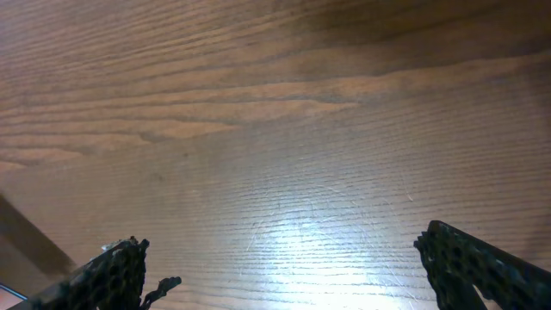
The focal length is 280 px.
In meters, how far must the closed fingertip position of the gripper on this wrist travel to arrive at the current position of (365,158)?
0.156

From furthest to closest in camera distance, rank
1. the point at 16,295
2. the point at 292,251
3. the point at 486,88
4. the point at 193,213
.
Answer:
the point at 16,295 > the point at 193,213 > the point at 292,251 > the point at 486,88

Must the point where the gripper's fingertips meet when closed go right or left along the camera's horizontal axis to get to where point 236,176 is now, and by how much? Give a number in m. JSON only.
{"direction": "left", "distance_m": 0.033}

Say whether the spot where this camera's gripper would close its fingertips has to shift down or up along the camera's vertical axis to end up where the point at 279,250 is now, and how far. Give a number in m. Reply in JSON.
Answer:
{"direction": "down", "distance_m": 0.053}

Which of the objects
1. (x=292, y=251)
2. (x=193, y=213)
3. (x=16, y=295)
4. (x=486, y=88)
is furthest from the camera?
(x=16, y=295)

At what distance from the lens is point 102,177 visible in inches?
11.64

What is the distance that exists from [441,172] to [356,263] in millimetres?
101

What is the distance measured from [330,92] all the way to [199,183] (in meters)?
0.146

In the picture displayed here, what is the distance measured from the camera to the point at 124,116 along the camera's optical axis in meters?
0.282

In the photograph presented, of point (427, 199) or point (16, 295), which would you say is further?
point (16, 295)

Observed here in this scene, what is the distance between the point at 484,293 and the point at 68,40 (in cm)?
37.9

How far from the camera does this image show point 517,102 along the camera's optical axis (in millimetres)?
199

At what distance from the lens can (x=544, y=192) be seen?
20.0 cm

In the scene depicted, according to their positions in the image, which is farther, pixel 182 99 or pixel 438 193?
pixel 182 99

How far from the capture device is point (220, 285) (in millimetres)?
272

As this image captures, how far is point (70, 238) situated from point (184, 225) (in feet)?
0.494

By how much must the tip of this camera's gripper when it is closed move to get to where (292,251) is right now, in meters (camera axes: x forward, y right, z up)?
(0.156, 0.017, -0.052)

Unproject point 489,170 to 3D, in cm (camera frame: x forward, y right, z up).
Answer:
(20.7, 16.2, -1.2)

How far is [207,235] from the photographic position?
0.270 metres

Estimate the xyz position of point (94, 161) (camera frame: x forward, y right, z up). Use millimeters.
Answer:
(296, -191, -8)

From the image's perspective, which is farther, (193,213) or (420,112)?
(193,213)

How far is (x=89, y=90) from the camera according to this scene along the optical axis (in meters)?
0.290

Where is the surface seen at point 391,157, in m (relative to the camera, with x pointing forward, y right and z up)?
(0.223, 0.095, -0.003)

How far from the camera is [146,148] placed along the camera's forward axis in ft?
0.913

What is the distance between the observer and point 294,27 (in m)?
0.232

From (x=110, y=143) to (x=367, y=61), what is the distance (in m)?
0.260

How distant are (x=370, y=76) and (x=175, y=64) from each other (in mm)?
176
